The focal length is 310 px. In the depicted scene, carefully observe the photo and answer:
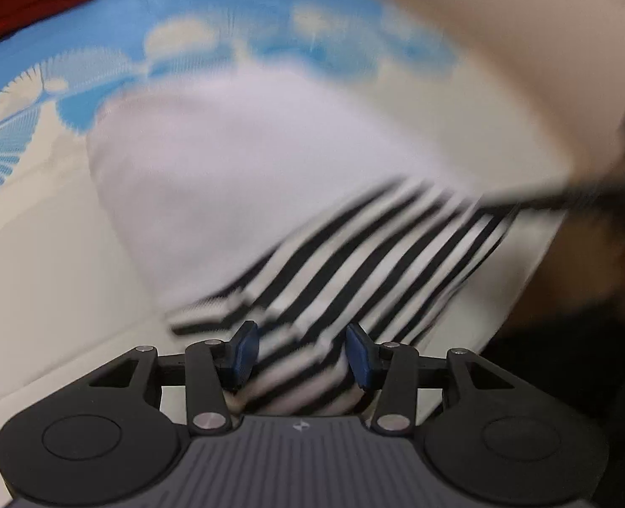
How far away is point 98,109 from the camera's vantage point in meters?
0.285

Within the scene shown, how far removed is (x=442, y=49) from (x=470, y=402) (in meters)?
0.914

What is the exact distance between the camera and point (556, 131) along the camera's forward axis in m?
0.700

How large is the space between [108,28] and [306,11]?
1.409 ft

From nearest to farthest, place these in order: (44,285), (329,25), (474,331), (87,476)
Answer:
1. (87,476)
2. (44,285)
3. (474,331)
4. (329,25)

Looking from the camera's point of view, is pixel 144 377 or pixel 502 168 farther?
pixel 502 168

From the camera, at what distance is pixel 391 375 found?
0.082m

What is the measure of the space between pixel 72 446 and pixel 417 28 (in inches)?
41.04

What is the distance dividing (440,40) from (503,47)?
16.09 inches

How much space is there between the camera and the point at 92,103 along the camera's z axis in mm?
289

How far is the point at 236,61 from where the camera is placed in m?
0.387

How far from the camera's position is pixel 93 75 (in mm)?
312

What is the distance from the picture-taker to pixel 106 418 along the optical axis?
5.2 centimetres

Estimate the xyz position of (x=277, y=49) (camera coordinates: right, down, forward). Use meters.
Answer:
(-0.056, -0.334, 0.431)

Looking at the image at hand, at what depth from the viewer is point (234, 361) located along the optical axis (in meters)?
0.097

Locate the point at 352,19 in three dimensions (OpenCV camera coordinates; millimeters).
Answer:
(101, -569, 602)

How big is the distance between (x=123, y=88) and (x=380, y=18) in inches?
27.78

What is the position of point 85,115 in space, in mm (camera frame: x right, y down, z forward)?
(-272, -167, 278)

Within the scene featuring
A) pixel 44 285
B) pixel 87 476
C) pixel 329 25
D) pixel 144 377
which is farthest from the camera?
pixel 329 25

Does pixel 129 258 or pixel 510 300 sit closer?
pixel 129 258

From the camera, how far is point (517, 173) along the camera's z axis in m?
0.446

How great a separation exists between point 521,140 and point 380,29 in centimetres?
42.2

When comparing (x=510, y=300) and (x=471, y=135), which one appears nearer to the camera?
(x=510, y=300)
